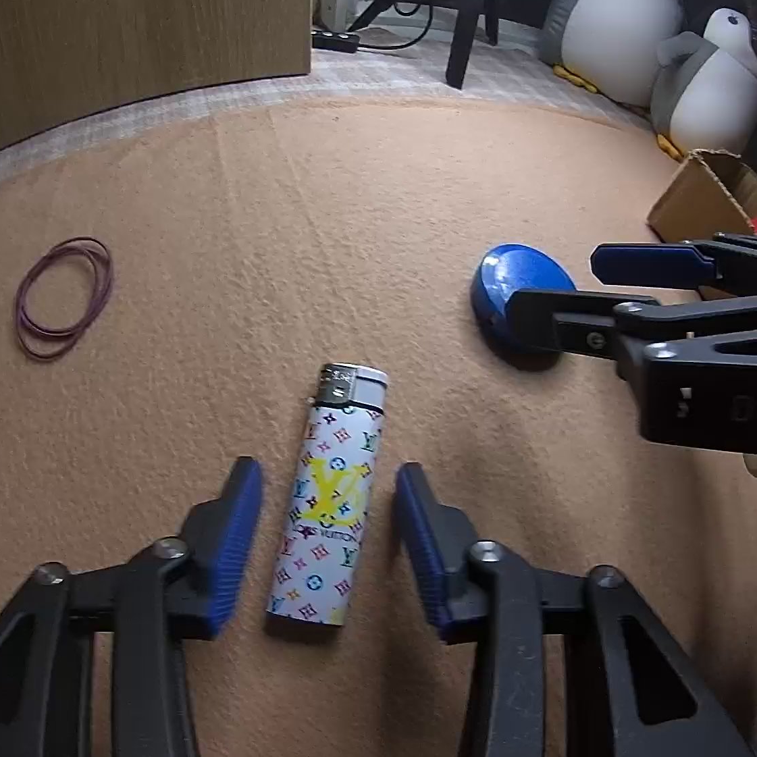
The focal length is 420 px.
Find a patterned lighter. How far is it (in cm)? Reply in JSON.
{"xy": [324, 532], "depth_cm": 11.7}
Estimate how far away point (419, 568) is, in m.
0.09
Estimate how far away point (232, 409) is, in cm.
14.6
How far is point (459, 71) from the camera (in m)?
0.28
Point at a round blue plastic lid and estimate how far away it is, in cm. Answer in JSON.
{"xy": [508, 267], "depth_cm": 16.9}
